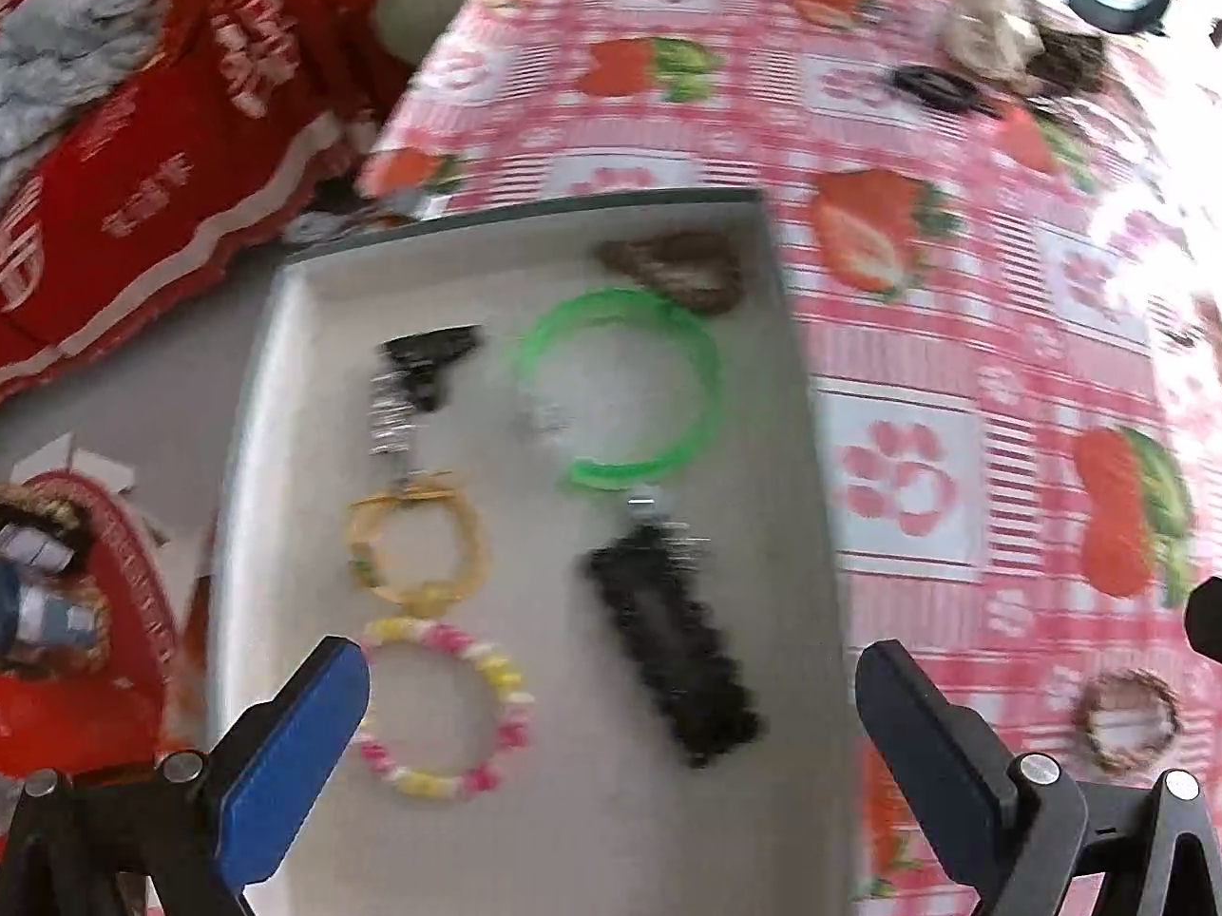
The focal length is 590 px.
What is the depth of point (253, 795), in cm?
6.2
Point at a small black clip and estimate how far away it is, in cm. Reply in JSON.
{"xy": [425, 367], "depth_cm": 21.7}
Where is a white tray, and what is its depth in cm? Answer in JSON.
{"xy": [301, 414], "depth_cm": 23.4}
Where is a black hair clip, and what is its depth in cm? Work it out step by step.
Pixel: (672, 642)
Edges: (632, 665), (713, 624)
Span in the image = √((713 − 632)² + (665 − 624)²) = 91 px
Actual span ≈ 2.9 cm
Depth = focal length × actual span / span in the image = 590 × 2.9 / 91 = 18.8 cm
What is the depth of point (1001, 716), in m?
0.168
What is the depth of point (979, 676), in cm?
17.4
